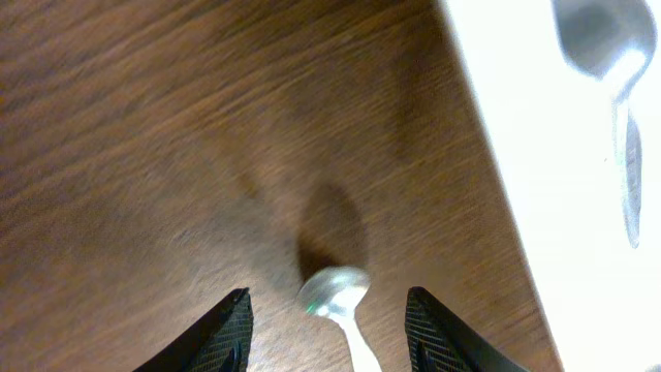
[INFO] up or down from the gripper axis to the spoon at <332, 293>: down
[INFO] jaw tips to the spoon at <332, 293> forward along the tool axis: 29 millimeters
